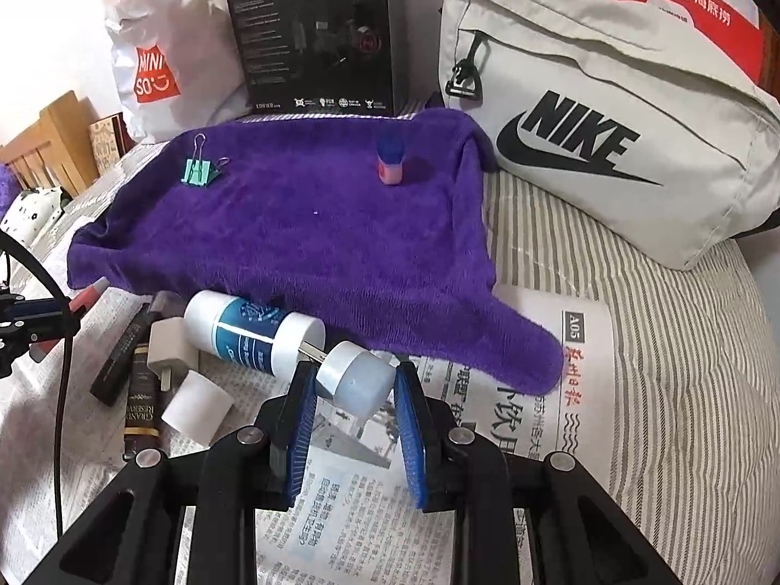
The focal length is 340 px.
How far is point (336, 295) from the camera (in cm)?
16.8
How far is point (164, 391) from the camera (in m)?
0.16
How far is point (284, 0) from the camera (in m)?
0.29
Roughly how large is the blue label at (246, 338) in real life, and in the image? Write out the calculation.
Real size ≈ 3.2 cm
Endpoints: (240, 364), (256, 305)
Size in pixels = √((256 - 240)² + (364 - 305)²) = 61 px
